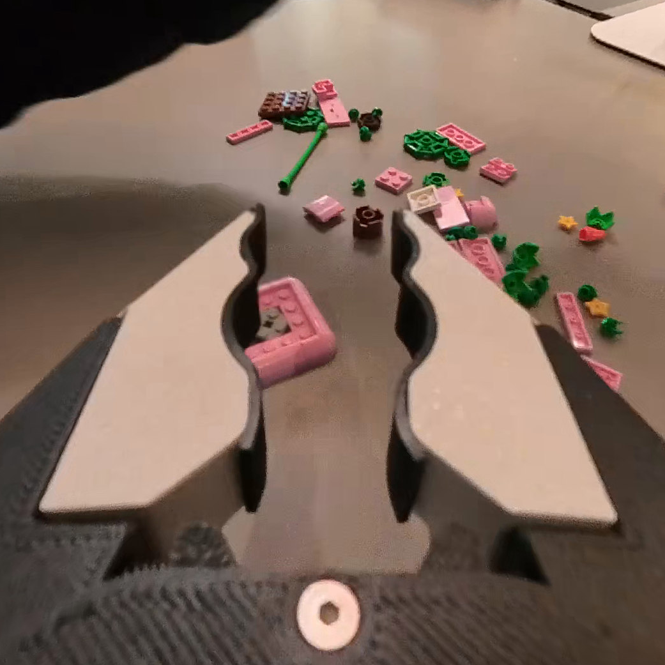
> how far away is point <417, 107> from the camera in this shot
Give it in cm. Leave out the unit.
34.6
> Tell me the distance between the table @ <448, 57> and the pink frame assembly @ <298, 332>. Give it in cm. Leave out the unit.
31.0
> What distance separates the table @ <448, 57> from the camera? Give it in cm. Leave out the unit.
39.6
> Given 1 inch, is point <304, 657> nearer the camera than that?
nope
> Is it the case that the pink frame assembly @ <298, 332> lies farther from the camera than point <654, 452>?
yep
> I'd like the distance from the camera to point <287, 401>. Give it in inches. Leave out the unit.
8.2
